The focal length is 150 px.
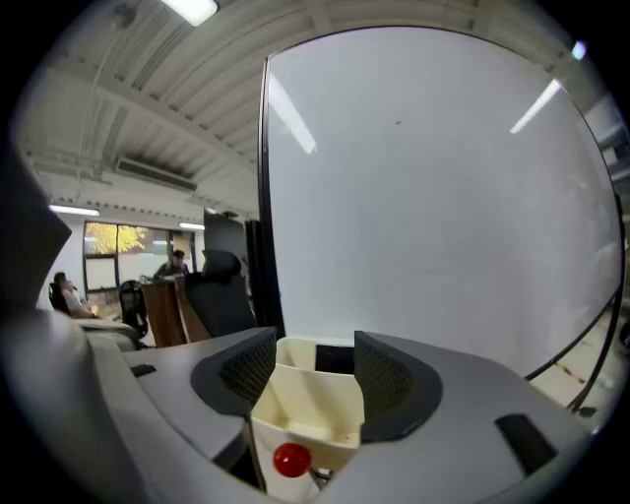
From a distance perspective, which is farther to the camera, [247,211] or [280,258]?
[247,211]

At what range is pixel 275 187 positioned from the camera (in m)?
0.198

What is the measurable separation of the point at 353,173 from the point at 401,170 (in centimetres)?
5.7

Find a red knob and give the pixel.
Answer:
[290, 459]

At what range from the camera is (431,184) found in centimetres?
13.7

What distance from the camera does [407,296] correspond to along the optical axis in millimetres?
147

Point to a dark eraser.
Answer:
(335, 359)

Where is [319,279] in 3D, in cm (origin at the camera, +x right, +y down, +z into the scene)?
(0.4, 3.4, 17.7)

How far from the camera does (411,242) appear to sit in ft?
0.479

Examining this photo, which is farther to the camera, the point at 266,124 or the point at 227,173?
the point at 227,173

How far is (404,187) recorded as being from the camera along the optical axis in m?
0.148

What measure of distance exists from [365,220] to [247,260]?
159 millimetres

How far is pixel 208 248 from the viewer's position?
1135 mm

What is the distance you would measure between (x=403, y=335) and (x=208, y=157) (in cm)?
290.1

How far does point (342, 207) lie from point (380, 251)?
6.7 centimetres

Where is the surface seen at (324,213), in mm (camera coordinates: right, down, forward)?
(10, -46, 176)

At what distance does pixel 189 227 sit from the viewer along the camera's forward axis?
10.737 feet

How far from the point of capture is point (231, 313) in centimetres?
73.8

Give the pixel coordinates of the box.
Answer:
(309, 406)

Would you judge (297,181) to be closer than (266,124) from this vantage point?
Yes
